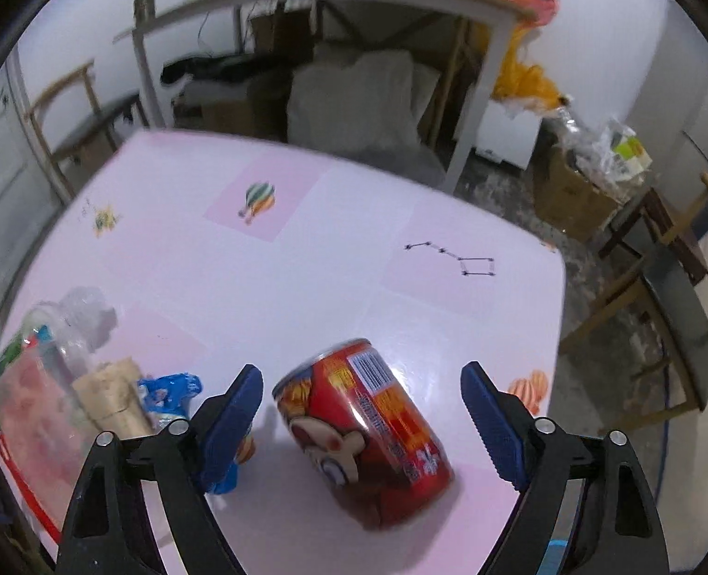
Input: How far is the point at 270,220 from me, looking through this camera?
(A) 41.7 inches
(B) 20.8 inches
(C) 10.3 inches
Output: C
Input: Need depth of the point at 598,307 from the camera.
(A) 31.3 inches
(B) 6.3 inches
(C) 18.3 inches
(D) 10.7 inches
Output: A
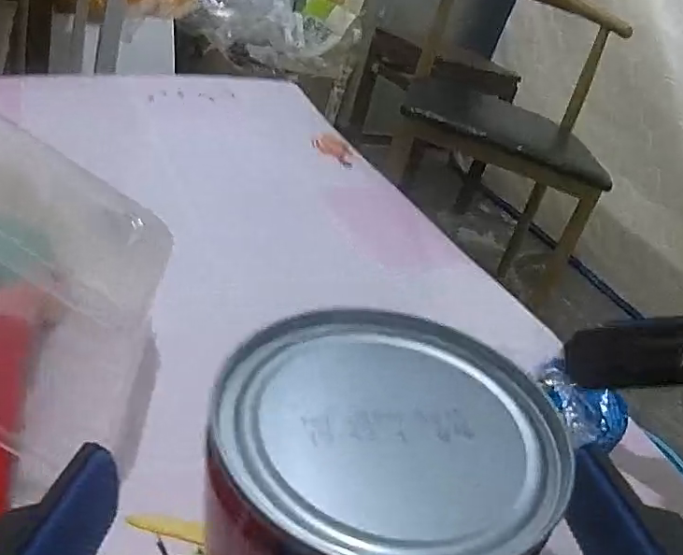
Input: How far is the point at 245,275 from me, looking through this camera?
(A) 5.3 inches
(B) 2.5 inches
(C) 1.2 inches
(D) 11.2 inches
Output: D
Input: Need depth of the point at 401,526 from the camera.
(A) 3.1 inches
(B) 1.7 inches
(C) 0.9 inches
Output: A
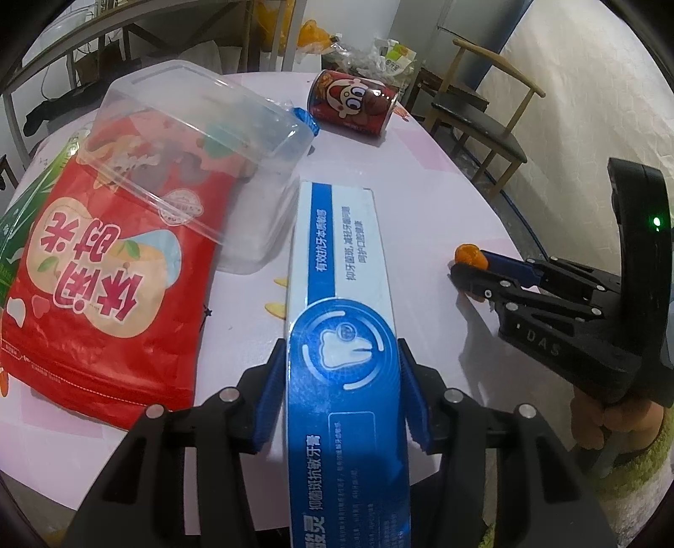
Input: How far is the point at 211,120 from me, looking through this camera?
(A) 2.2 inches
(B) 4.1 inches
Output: B
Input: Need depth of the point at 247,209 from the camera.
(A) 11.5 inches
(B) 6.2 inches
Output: B
